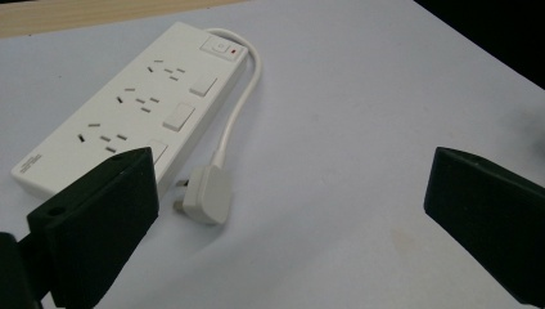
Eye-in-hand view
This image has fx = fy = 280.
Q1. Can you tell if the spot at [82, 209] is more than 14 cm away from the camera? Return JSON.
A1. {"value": false}

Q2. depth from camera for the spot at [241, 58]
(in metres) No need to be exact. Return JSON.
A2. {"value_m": 0.29}

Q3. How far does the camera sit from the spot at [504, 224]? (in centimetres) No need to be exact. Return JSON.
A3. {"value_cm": 7}

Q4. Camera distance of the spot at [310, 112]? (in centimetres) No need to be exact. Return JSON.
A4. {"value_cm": 29}

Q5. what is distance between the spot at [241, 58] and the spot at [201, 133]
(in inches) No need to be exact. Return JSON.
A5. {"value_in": 4}

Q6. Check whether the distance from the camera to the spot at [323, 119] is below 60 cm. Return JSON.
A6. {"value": true}

